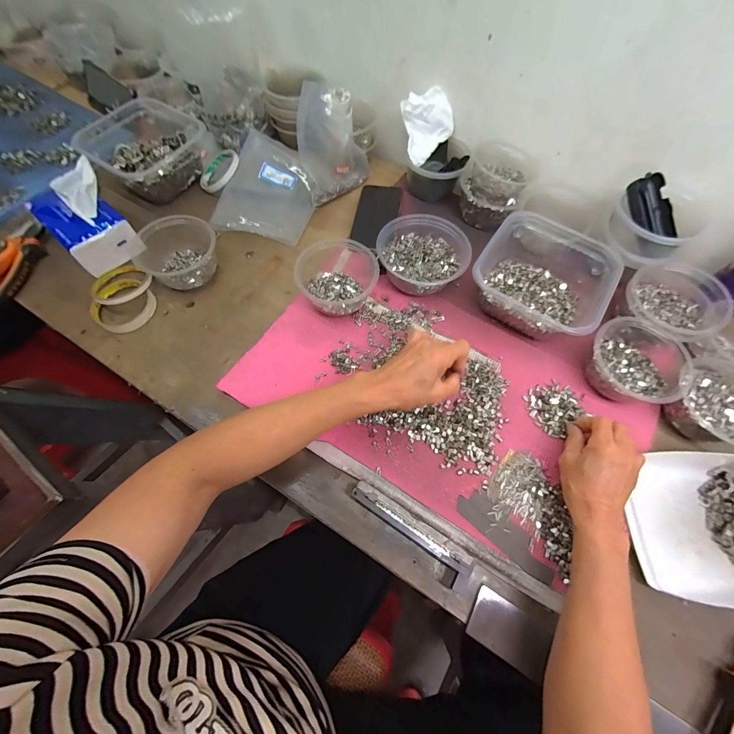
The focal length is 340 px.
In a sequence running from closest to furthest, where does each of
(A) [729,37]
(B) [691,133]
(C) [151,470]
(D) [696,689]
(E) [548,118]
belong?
(C) [151,470] < (D) [696,689] < (A) [729,37] < (B) [691,133] < (E) [548,118]

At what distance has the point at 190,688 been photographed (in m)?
0.235

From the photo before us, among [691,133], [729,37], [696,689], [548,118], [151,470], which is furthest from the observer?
[548,118]

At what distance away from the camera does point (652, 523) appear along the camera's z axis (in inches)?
15.54

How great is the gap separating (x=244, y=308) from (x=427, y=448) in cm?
33.7

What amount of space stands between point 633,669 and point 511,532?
136 millimetres

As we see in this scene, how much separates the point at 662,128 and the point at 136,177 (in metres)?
0.769

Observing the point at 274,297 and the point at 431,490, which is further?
the point at 274,297

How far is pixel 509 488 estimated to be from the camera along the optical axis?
15.90 inches

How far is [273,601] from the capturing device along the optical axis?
1.577ft

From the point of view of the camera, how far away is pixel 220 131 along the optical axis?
2.062ft

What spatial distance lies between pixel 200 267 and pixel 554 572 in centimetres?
61.3

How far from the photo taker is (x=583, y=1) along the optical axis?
0.406m

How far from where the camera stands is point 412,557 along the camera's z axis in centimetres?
38.4

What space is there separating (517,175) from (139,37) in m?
0.878

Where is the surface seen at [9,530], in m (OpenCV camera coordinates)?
(-0.436, 0.200, 0.410)

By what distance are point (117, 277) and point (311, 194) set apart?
1.133ft

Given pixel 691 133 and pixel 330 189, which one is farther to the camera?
pixel 330 189

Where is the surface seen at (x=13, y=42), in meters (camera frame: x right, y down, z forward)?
(-0.792, -0.726, 0.751)

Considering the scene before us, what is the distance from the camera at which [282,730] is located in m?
0.274

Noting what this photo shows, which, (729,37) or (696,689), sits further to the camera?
(729,37)

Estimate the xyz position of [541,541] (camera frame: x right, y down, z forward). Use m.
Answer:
(0.199, 0.199, 0.382)

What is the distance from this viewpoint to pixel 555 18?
1.399 ft
